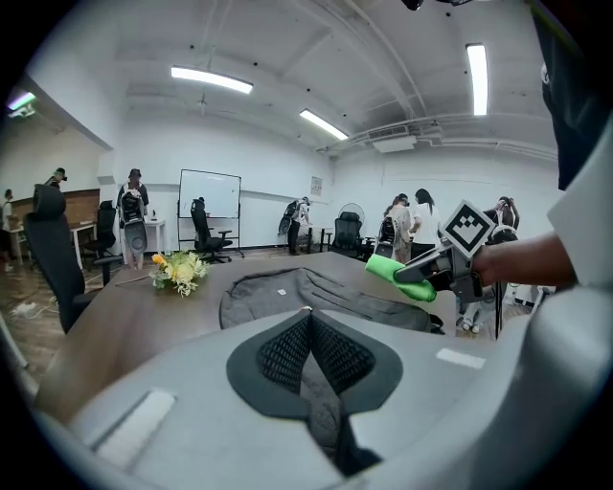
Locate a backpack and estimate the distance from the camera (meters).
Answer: x=315, y=293, 0.38 metres
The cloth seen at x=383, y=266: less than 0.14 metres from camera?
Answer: no
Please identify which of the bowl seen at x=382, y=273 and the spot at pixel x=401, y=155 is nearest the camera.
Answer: no bowl in view
